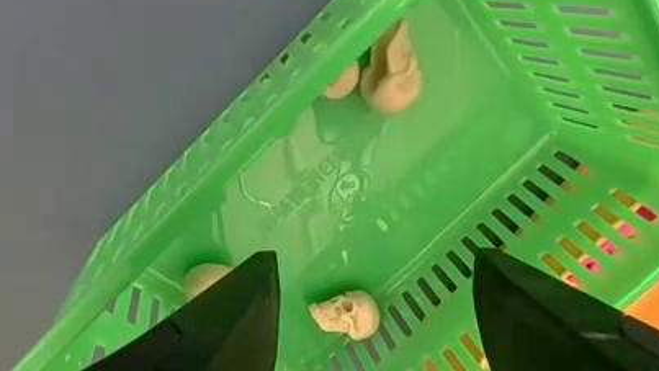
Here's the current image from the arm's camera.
A gripper closing on the cream skull at (347, 314) needs an opening of about 1.9 centimeters.
The vector from the cream skull at (347, 314) to the green tray at (558, 159) has a length of 8.6 centimeters.
